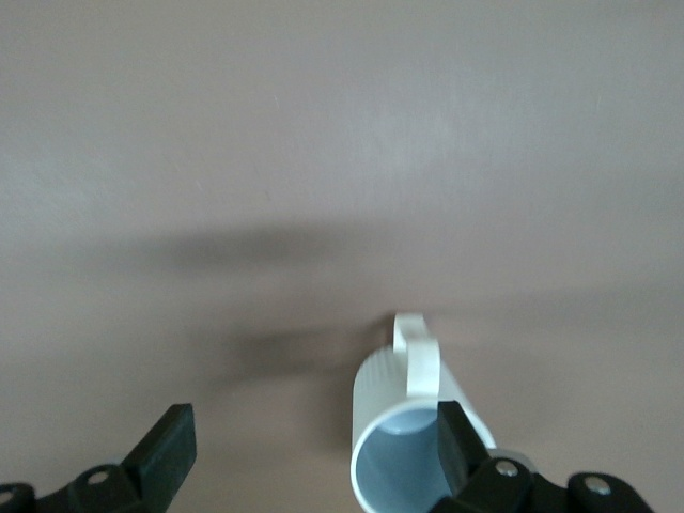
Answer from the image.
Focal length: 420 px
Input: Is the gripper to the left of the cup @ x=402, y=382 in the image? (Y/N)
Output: Y
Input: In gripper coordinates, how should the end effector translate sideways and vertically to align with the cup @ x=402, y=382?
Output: right: 4.6 centimeters, down: 2.3 centimeters
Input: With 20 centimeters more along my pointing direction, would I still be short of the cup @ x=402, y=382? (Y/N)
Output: N
